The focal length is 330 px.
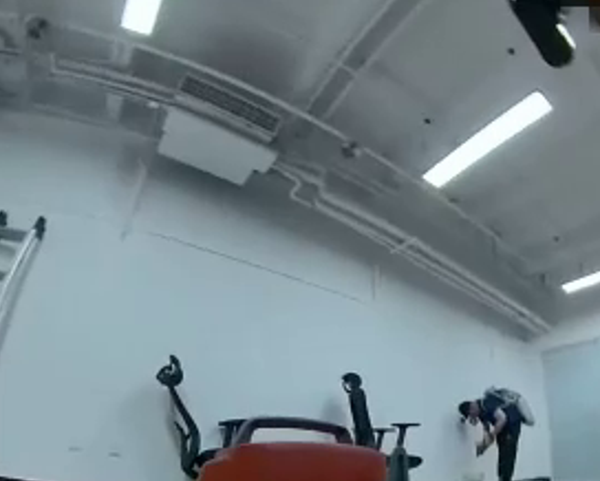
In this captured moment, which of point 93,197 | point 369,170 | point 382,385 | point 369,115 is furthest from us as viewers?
point 369,170

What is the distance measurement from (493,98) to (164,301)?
366.5 cm

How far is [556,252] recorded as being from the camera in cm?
476.7

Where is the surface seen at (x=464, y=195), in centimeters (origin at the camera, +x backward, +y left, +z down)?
(-431.9, -215.7, -70.5)

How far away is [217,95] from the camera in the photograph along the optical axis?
9.452 ft

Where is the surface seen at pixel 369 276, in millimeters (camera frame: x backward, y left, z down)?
(-4019, -838, 420)

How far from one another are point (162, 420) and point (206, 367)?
560 mm

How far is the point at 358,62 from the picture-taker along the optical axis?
309.9 centimetres

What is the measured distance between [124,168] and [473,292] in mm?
4551

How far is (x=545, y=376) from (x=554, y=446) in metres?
1.31

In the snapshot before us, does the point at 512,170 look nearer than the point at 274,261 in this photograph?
No

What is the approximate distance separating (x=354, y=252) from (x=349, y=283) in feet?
1.48

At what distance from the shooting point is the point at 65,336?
7.350 feet

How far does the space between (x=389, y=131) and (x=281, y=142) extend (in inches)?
46.73

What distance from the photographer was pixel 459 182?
414.9cm

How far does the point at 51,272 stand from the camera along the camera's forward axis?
2435 mm

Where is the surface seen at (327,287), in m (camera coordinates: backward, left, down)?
(-3.624, -0.295, 0.505)

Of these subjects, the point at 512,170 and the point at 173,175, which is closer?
the point at 173,175

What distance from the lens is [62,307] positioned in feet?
7.67

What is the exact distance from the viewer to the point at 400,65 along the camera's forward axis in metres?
3.14

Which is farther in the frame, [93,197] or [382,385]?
[382,385]

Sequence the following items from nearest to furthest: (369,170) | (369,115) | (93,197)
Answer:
(93,197) → (369,115) → (369,170)

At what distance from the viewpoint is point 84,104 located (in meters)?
3.26
